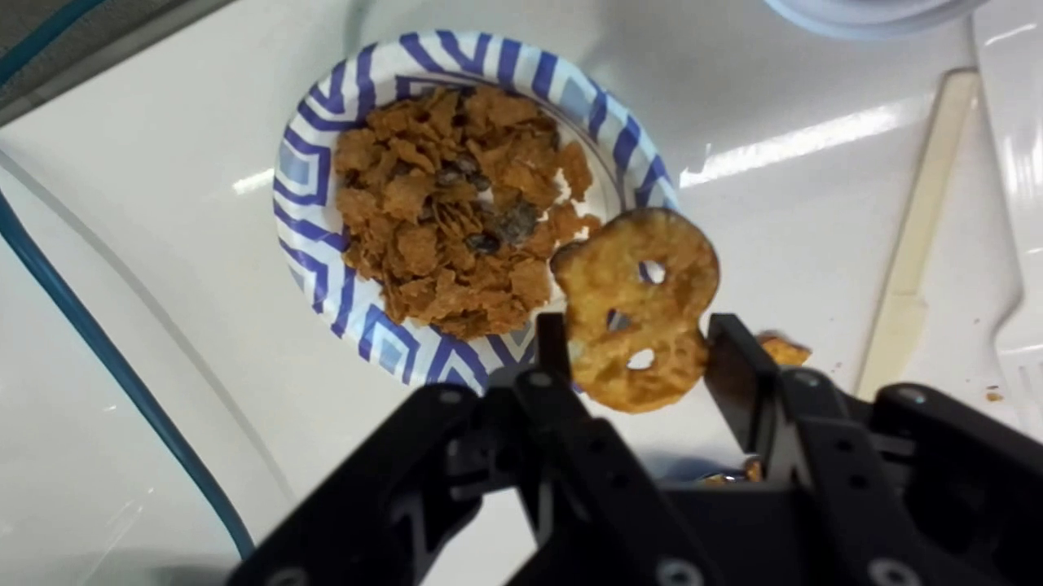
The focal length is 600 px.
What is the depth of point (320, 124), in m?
0.199
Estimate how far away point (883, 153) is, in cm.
20.5
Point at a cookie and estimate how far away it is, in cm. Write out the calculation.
Pixel: (639, 300)
Endpoints: (627, 211), (660, 409)
Size in the image = sqrt((660 - 627)^2 + (409 - 211)^2) = 201 px
Physical size: about 5.6 cm
Depth = focal length * physical size / size in the image = 600 * 5.6 / 201 = 16.7 cm
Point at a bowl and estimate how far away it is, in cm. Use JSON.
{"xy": [305, 163], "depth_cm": 21.0}
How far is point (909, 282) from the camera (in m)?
0.228
